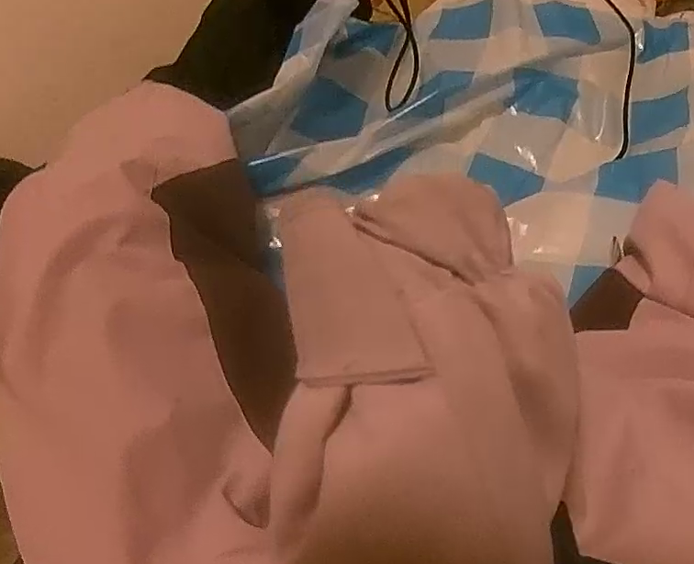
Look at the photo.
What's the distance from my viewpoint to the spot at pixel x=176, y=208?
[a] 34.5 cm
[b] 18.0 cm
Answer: [a]
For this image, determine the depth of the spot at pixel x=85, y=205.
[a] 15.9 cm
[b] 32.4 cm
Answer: [b]
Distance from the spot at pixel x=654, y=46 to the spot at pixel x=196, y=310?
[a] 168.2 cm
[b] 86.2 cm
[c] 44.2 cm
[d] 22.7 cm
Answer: [c]
